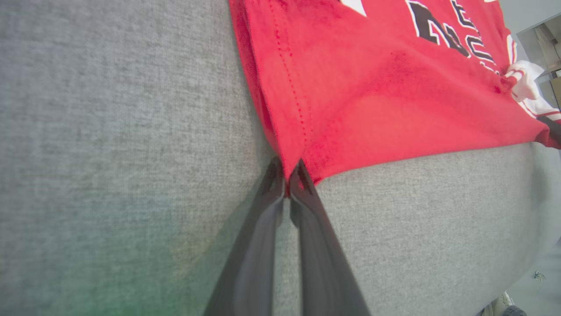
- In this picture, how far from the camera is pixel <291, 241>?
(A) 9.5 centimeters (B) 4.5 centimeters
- A
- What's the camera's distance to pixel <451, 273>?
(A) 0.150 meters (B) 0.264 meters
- A
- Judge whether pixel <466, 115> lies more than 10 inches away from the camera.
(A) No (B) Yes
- A
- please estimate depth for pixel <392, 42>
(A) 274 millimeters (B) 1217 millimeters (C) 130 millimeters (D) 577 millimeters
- C
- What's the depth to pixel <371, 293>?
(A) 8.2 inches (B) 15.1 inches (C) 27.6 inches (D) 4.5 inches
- D
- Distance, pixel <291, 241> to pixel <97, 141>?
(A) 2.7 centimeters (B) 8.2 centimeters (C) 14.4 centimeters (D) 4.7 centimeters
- B
